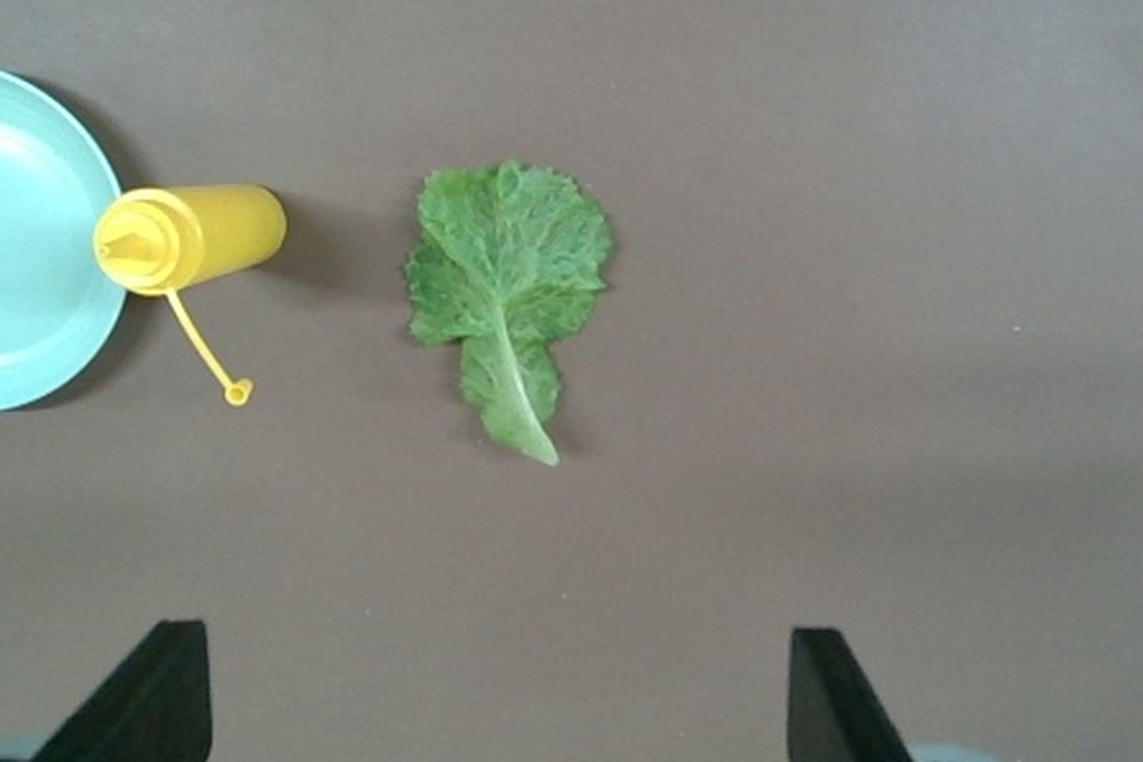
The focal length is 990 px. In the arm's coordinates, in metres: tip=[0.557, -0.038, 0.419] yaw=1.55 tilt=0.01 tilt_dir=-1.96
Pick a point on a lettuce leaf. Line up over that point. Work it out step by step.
Lettuce leaf: at (512, 246)
Spot straight below the gripper: (553, 314)
Error right in the image ≈ -0.023 m
Error up in the image ≈ 0.040 m
Image right, in the arm's axes = (cos(yaw), sin(yaw)) = (cos(1.55), sin(1.55)) = (0.021, 1.000)
Image up, in the arm's axes = (-sin(yaw), cos(yaw)) = (-1.000, 0.021)
Move = error right × image right + error up × image up = -0.023 × (0.021, 1.000) + 0.040 × (-1.000, 0.021) = (-0.040, -0.022) m
New position = tip + move = (0.557, -0.038) + (-0.040, -0.022) = (0.517, -0.060) m
Distance to move = √((-0.040)² + (-0.022)²) = 0.046 m
Lined up to begin with (within 0.02 m)? 0.046 ≥ 0.02, so no
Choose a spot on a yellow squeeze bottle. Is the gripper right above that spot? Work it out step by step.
Yellow squeeze bottle: at (167, 241)
Spot straight below the gripper: (553, 314)
Error right in the image ≈ -0.163 m
Error up in the image ≈ 0.052 m
Image right, in the arm's axes = (cos(yaw), sin(yaw)) = (cos(1.55), sin(1.55)) = (0.021, 1.000)
Image up, in the arm's axes = (-sin(yaw), cos(yaw)) = (-1.000, 0.021)
Move = error right × image right + error up × image up = -0.163 × (0.021, 1.000) + 0.052 × (-1.000, 0.021) = (-0.055, -0.162) m
New position = tip + move = (0.557, -0.038) + (-0.055, -0.162) = (0.502, -0.200) m
Distance to move = √((-0.055)² + (-0.162)²) = 0.171 m
Lined up (within 0.02 m)? 0.171 ≥ 0.02, so no
